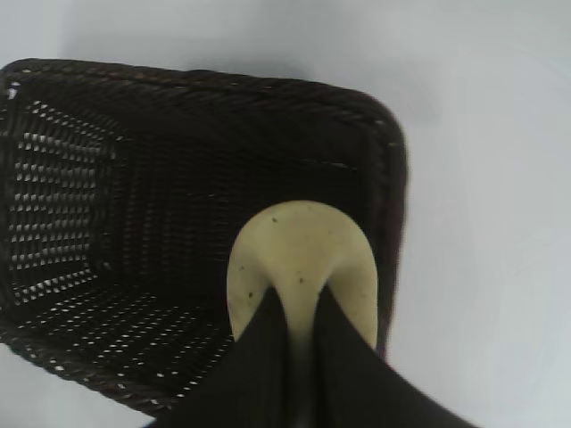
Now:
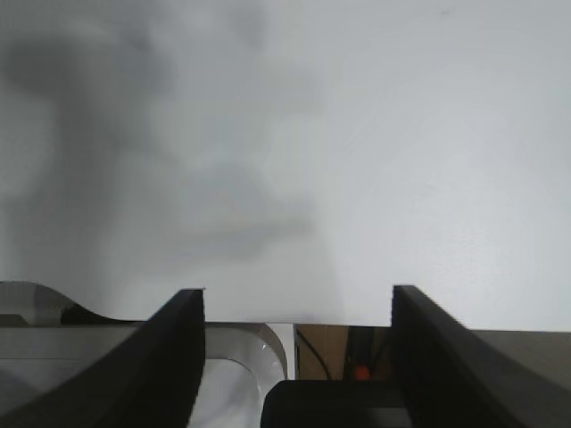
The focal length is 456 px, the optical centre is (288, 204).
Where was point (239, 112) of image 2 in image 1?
out of view
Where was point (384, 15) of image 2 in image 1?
out of view
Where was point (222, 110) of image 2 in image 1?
out of view
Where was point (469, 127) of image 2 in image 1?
out of view
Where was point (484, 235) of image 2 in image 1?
out of view
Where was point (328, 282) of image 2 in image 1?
out of view
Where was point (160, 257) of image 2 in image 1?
out of view
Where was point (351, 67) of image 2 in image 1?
out of view
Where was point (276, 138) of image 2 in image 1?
out of view
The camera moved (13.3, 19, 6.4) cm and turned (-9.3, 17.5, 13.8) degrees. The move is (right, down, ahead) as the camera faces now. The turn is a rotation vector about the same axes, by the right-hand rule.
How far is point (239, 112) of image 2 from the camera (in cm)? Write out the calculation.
Match in image 1: out of view, so can't triangulate
Depth: about 25.7 cm
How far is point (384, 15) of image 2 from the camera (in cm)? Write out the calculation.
Match in image 1: out of view, so can't triangulate
Depth: about 24.9 cm
